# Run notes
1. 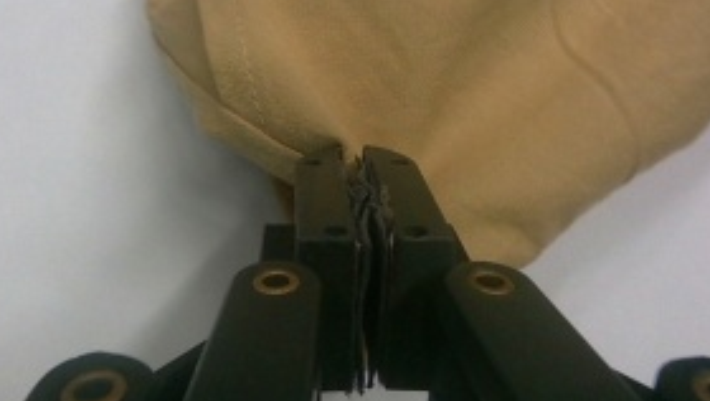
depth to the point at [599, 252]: 15.6 cm
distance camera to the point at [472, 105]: 14.9 cm
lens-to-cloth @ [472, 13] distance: 15.5 cm
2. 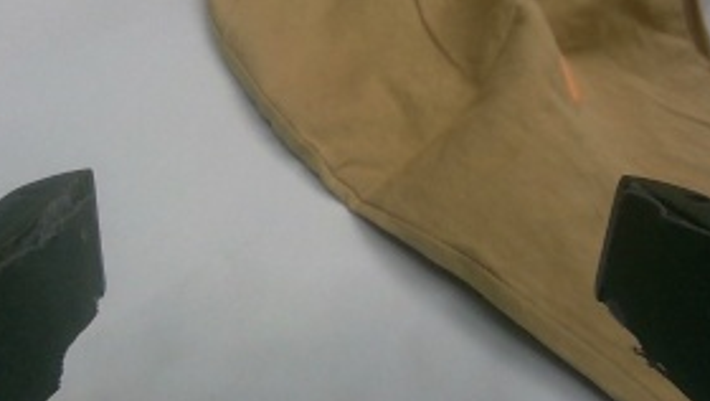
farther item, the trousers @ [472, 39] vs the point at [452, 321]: the trousers @ [472, 39]
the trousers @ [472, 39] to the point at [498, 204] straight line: 9.9 cm
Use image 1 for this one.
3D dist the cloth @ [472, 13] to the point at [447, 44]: 1.4 cm
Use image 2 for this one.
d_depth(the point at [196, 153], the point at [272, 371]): 5.5 cm
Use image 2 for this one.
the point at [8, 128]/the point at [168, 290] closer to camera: the point at [168, 290]
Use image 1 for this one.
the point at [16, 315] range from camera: 13.0 cm
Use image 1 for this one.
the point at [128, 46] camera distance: 16.8 cm
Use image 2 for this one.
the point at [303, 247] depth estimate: 19.0 cm
